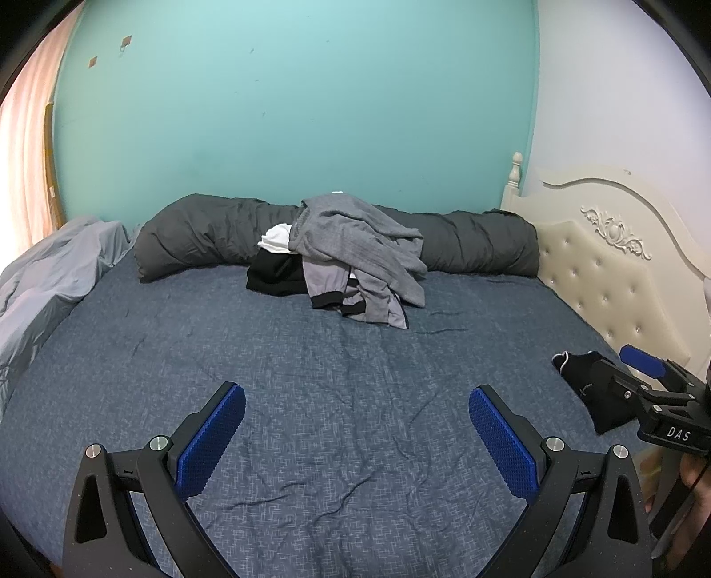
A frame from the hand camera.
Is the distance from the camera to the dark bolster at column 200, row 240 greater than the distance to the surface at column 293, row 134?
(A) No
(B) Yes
(A) No
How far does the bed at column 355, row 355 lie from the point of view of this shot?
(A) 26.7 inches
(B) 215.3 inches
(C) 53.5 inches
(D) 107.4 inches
(A) 26.7 inches
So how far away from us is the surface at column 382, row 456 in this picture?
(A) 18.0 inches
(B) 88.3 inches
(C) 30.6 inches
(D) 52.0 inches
(A) 18.0 inches
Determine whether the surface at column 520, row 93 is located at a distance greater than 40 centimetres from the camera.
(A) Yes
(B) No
(A) Yes
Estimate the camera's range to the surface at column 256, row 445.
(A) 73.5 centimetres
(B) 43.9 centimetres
(B) 43.9 centimetres
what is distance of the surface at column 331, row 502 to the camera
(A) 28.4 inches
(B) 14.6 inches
(B) 14.6 inches
